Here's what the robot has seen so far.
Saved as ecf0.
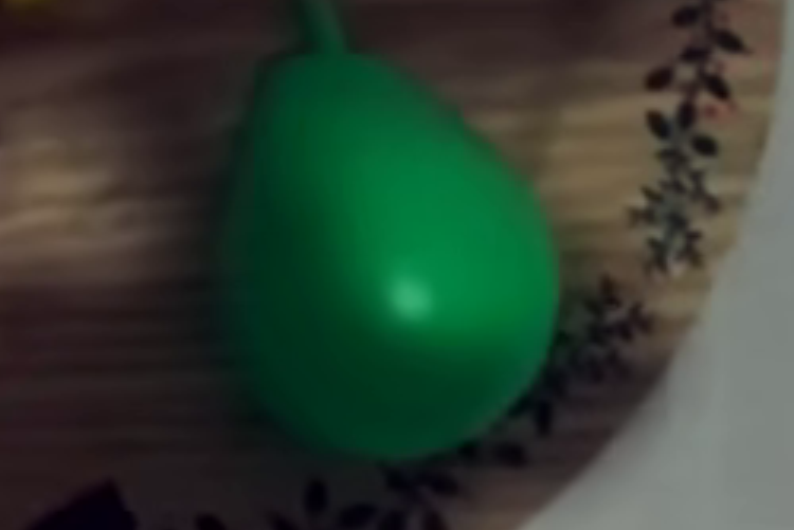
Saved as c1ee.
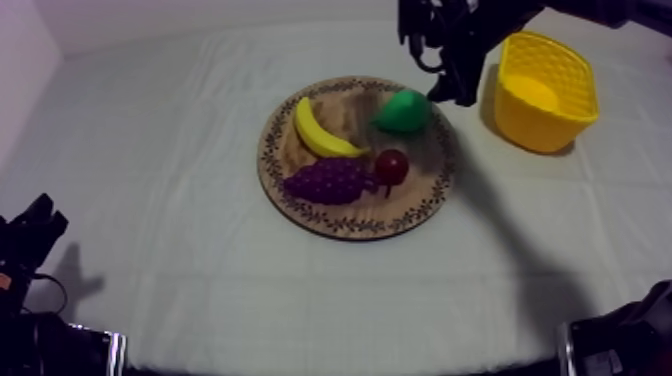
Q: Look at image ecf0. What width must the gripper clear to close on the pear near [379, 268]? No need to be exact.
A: 7 centimetres
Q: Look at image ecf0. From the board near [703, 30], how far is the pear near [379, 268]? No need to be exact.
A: 11 centimetres
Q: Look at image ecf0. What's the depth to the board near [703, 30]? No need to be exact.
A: 27 centimetres
